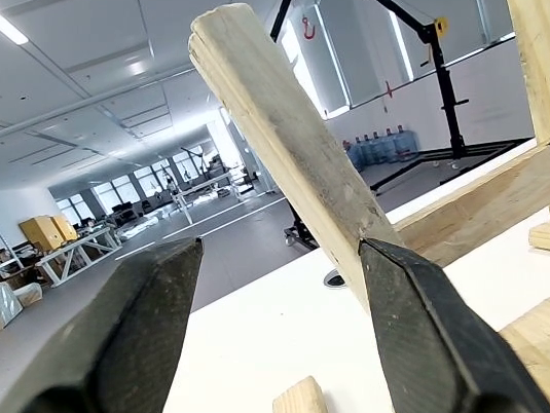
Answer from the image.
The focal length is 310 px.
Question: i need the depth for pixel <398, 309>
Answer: I'd say 0.069 m.

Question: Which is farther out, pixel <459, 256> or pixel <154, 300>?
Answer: It's pixel <459, 256>.

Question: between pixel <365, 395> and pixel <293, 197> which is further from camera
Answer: It's pixel <365, 395>.

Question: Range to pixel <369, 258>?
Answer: About 0.089 m from the camera.

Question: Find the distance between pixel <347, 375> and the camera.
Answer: 0.249 m, roughly.

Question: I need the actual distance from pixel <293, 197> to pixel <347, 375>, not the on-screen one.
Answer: About 0.198 m, straight-line.

